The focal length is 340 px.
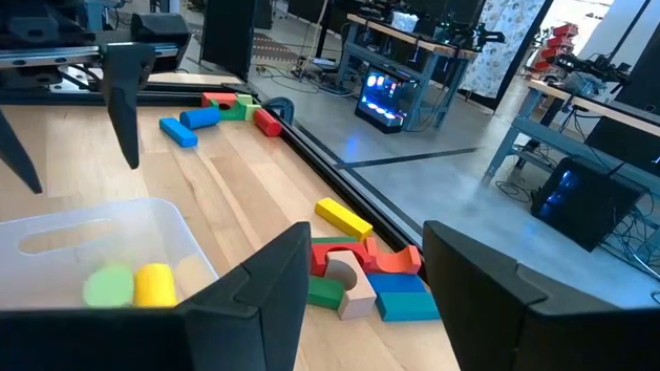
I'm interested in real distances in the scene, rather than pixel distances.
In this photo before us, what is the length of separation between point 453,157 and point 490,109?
2192 millimetres

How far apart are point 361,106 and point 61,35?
3710 mm

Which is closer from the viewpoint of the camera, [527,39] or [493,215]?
[493,215]

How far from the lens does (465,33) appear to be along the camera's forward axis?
3348 mm

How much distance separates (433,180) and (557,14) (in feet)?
9.807

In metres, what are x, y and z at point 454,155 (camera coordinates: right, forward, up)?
(1.227, 3.373, 0.295)

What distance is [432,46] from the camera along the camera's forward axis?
3125 mm

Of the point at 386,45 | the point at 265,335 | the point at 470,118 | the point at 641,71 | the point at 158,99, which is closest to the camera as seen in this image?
the point at 265,335

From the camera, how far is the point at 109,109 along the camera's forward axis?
224 mm

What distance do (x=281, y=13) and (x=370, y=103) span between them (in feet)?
7.438

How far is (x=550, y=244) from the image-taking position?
2.356 meters

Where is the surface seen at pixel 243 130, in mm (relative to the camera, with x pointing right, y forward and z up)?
(-154, 617, 99)

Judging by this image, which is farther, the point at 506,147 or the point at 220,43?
the point at 220,43

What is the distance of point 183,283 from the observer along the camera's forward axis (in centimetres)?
29.2

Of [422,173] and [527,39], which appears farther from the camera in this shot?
[527,39]

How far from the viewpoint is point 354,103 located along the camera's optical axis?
4022mm

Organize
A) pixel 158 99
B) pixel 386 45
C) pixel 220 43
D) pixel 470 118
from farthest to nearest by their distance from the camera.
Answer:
pixel 470 118 → pixel 386 45 → pixel 220 43 → pixel 158 99

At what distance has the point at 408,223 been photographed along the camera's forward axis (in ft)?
7.128

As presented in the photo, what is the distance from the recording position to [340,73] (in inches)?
169.68

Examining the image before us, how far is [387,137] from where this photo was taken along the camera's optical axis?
3.371m

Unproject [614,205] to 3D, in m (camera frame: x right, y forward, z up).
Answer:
(1.923, 2.296, -0.138)

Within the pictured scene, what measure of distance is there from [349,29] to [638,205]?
3.262 metres

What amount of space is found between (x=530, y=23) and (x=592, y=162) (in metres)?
2.445
